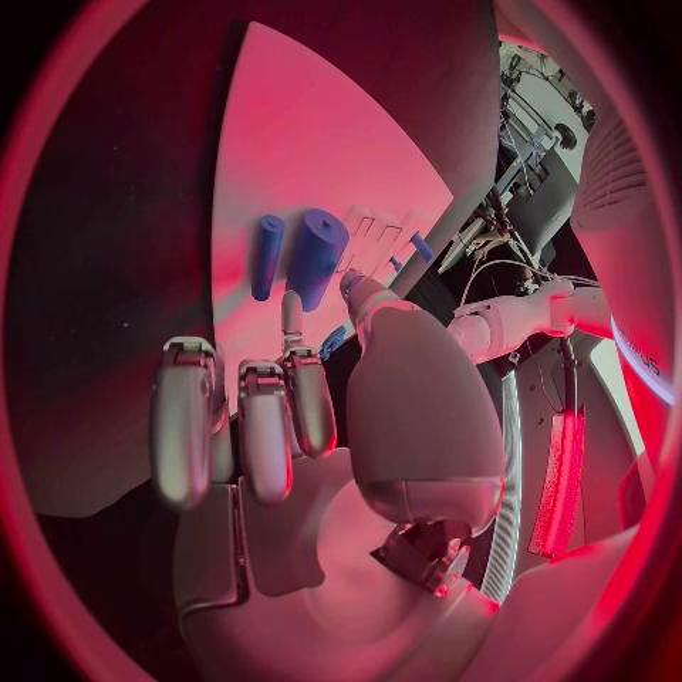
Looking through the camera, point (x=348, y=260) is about 17.9 centimeters away.
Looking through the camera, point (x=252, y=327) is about 17.0 centimeters away.
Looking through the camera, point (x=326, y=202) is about 12.1 centimeters away.
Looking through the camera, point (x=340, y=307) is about 30.8 centimeters away.
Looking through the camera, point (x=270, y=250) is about 10.2 centimeters away.
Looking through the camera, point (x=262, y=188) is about 8.4 centimeters away.
